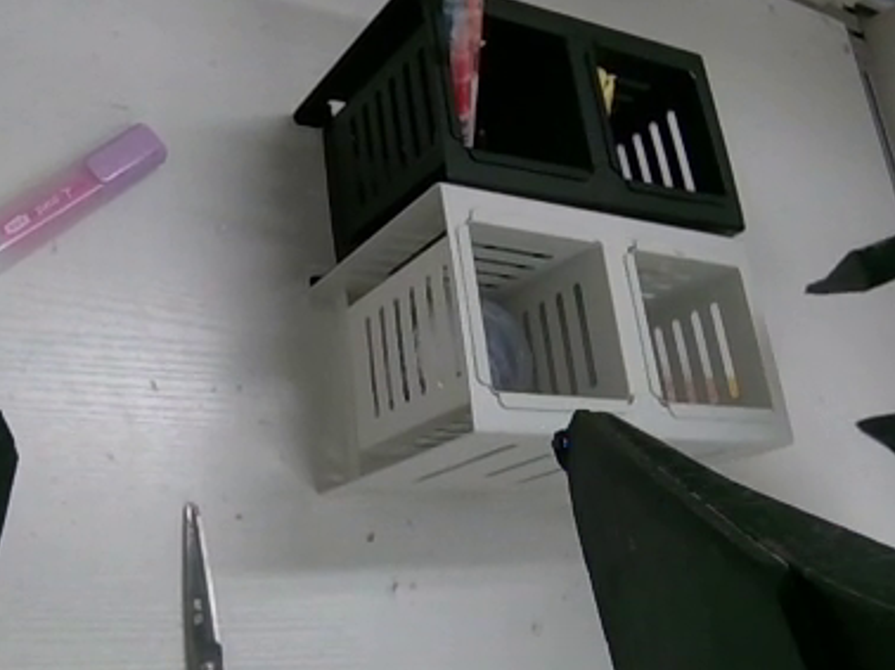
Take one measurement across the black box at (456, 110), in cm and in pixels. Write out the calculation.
True size ~ 22.3 cm
Opposite edges: (297, 120), (710, 96)
Size in pixels = sqrt((710 - 297)**2 + (120 - 96)**2) = 414 px
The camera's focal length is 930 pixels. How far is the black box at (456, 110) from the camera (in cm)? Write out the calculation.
Depth = focal length * true size / size in pixels = 930 * 22.3 / 414 = 50.1 cm
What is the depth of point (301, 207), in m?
0.51
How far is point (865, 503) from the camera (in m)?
0.66
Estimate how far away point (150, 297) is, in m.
0.45
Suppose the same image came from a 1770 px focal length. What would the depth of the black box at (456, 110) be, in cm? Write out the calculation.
Depth = focal length * true size / size in pixels = 1770 * 22.3 / 414 = 95.3 cm
